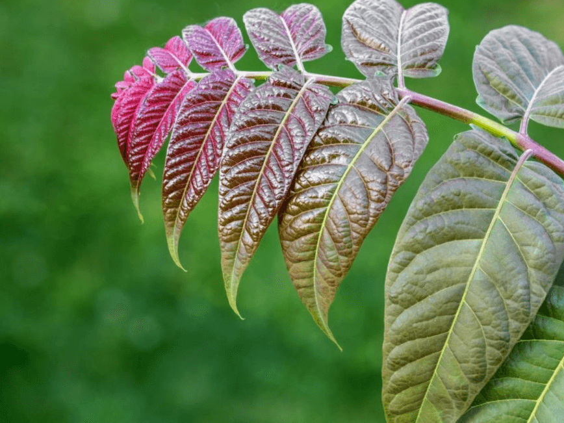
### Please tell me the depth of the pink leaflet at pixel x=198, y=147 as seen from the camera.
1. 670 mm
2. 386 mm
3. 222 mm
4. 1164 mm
3. 222 mm

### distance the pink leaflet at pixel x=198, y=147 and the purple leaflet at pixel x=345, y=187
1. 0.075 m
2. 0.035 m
2. 0.035 m

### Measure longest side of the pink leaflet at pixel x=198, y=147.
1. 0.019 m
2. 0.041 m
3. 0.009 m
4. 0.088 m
2. 0.041 m

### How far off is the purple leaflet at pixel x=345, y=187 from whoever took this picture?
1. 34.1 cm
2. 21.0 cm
2. 21.0 cm

